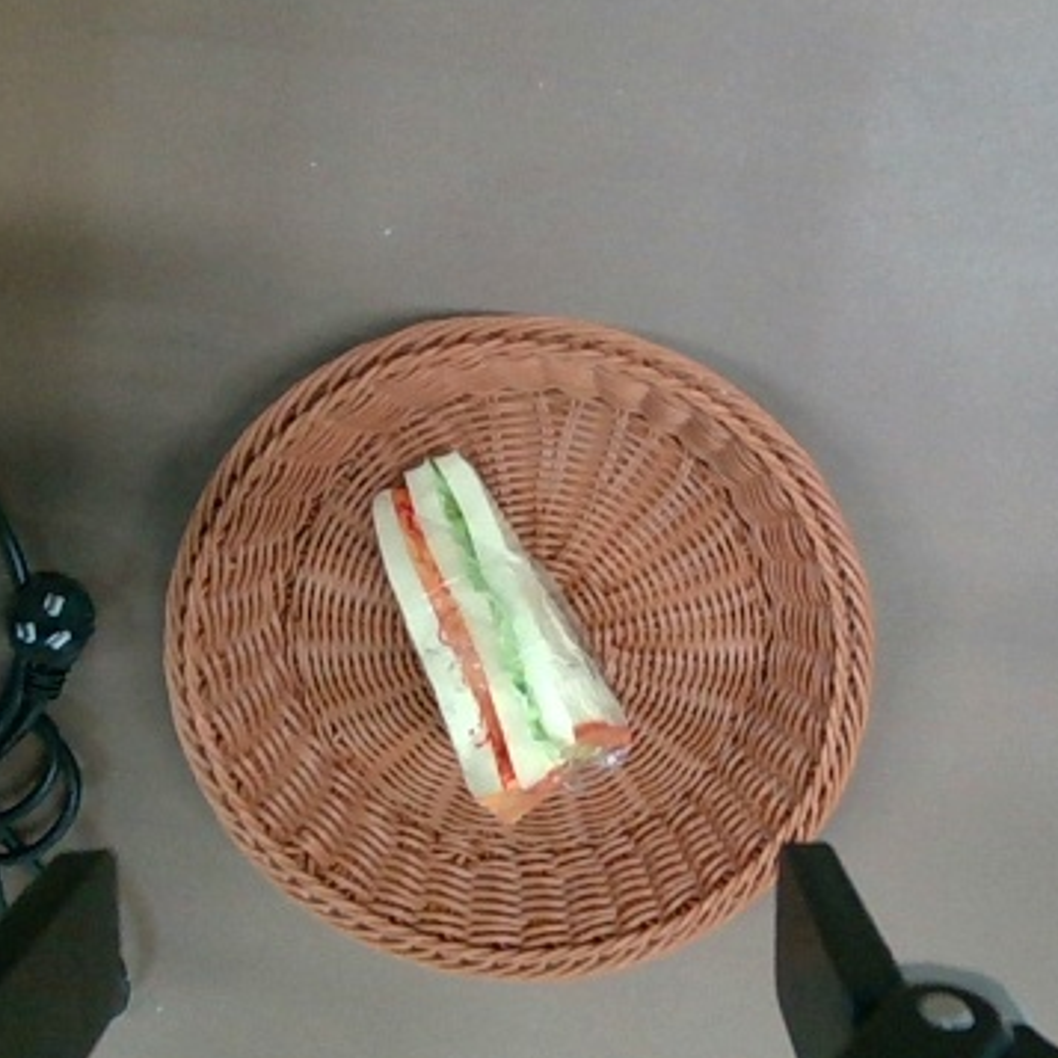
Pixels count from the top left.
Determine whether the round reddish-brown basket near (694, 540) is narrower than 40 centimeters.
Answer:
yes
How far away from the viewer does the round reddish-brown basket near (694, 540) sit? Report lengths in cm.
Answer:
I'd say 50.8 centimeters.
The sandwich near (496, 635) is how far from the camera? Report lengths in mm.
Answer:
It's about 434 millimeters away.
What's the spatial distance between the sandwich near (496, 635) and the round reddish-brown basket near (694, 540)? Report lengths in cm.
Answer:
~11.3 centimeters
